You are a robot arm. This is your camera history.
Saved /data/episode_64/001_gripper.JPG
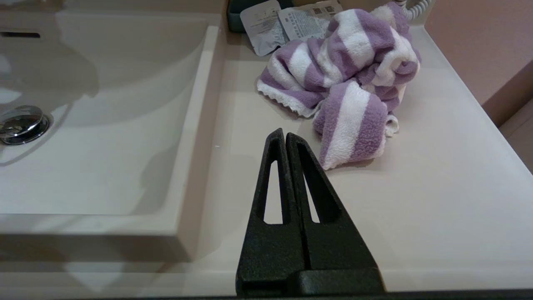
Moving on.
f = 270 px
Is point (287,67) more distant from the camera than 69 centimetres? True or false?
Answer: False
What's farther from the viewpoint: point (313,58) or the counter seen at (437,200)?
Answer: point (313,58)
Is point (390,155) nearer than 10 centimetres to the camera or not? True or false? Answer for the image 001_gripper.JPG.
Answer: False
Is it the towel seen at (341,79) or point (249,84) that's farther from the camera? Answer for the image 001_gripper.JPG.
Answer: point (249,84)
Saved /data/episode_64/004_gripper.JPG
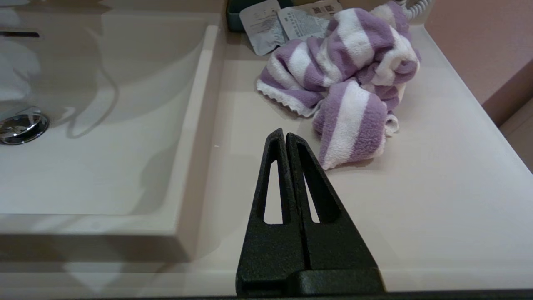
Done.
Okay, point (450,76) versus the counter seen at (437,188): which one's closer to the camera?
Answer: counter seen at (437,188)
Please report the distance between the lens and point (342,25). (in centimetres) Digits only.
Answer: 28.9
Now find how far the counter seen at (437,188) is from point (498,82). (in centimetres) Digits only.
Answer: 50.7
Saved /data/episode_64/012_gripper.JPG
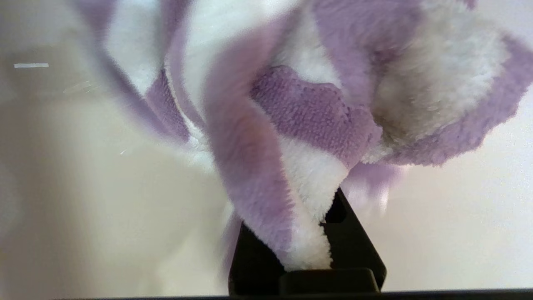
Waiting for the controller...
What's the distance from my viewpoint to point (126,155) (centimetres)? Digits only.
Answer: 16.4
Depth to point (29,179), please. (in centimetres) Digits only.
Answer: 16.5
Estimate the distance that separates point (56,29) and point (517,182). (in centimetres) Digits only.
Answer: 30.3
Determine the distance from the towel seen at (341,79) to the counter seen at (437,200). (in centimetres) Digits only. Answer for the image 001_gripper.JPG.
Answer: 16.3
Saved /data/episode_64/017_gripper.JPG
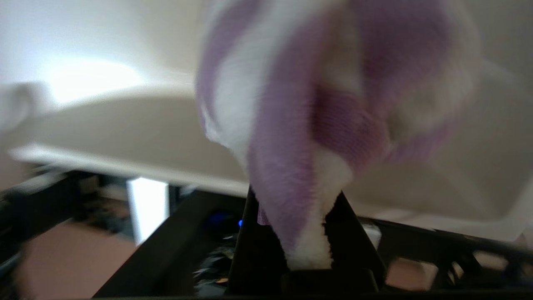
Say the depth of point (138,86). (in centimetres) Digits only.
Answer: 37.0
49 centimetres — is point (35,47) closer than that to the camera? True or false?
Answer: True
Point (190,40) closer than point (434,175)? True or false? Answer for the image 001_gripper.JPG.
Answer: False
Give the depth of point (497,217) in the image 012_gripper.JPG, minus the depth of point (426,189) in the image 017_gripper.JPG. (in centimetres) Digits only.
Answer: -4.9
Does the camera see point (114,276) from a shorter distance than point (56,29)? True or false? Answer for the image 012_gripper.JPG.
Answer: False
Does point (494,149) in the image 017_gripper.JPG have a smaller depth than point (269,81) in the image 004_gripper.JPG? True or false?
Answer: True
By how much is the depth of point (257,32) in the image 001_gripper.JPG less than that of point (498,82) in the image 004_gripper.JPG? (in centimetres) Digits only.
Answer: 19.1
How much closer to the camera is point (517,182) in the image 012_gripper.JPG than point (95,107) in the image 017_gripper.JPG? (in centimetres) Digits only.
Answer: 19.9
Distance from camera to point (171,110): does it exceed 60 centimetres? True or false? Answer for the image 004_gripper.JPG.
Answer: False
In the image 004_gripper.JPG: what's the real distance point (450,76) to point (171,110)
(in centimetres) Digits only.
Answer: 41.0
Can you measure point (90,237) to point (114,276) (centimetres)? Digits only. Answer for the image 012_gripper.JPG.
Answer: 3.3
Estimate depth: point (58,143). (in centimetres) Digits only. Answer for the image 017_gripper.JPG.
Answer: 36.3
